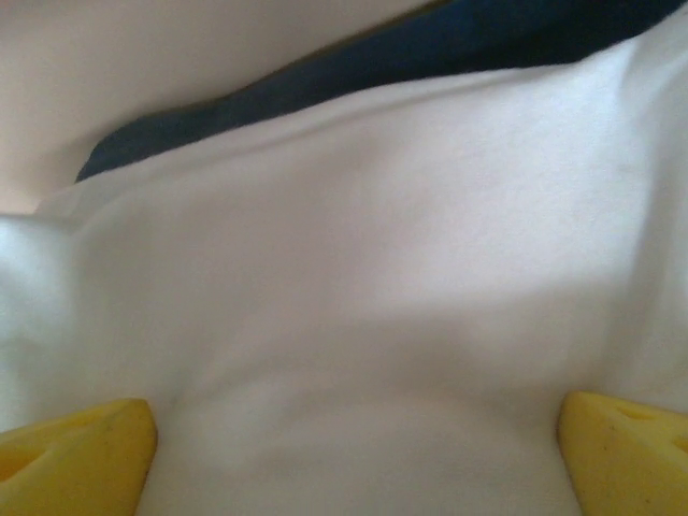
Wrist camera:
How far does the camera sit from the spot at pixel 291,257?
around 11.1 cm
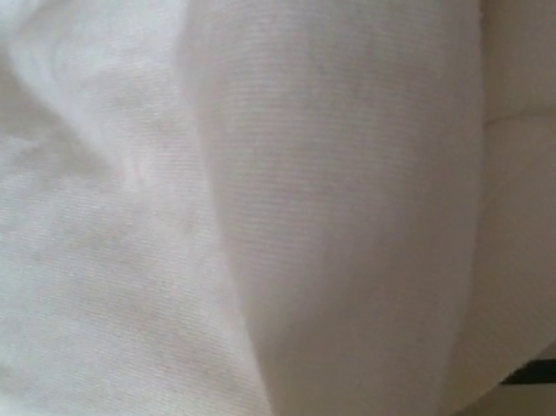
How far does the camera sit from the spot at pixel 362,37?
around 7.3 cm
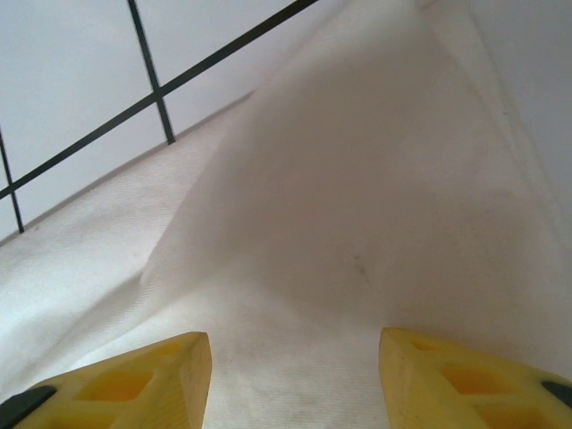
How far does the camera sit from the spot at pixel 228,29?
around 11.9 cm
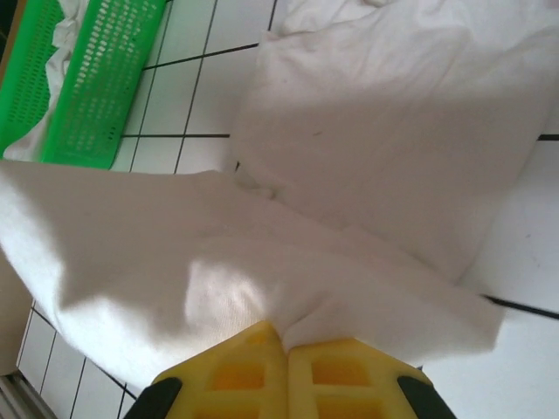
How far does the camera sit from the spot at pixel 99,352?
around 13.6 cm
